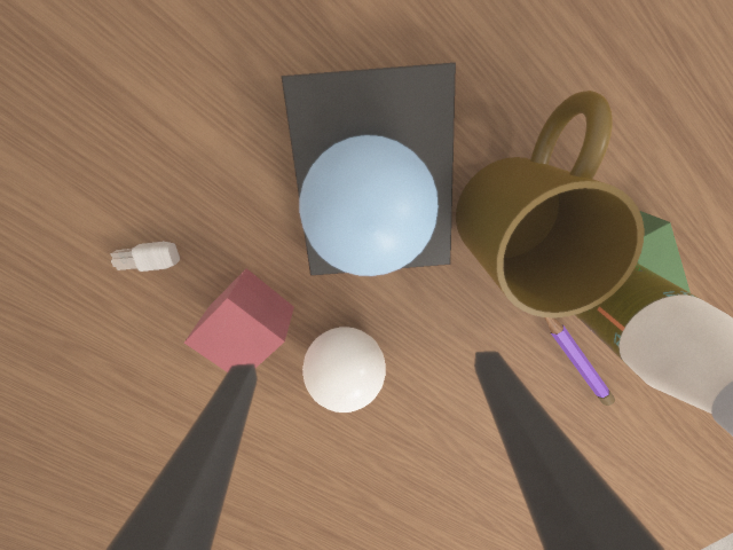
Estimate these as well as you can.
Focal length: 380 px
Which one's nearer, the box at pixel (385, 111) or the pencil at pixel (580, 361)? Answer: the box
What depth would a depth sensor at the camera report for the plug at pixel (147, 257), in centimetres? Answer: 23.6 centimeters
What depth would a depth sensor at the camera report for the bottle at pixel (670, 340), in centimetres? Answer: 16.6 centimeters
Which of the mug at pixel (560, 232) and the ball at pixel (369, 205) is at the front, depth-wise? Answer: the ball
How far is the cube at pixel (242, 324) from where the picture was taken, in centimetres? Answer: 22.5 centimeters
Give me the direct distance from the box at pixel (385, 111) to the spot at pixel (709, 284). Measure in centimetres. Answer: 27.0 centimeters
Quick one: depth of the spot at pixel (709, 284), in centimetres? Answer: 27.6 centimeters
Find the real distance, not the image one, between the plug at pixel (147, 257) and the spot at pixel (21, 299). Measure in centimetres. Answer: 10.7 centimeters
